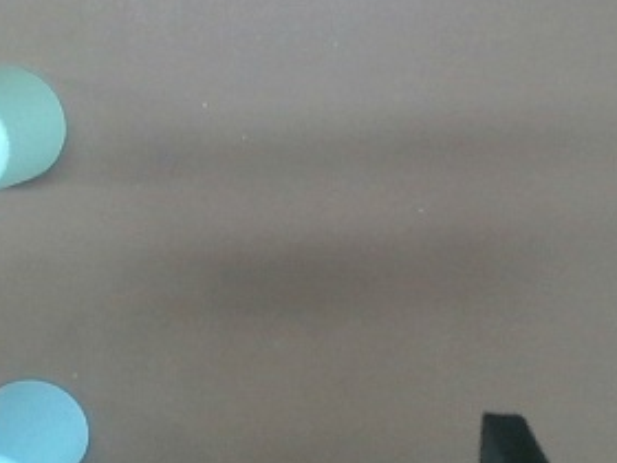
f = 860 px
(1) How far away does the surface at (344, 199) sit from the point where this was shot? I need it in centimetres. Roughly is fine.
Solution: 55 centimetres.
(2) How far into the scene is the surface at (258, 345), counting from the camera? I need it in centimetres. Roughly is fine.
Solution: About 58 centimetres from the camera.
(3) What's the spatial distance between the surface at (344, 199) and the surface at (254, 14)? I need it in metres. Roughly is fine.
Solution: It's about 0.13 metres.
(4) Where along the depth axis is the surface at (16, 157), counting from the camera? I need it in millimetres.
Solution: The camera is 475 millimetres from the surface at (16, 157).
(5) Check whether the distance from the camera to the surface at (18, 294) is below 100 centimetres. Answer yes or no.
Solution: Yes
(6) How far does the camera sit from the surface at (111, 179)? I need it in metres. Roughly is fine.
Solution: Maybe 0.55 metres.
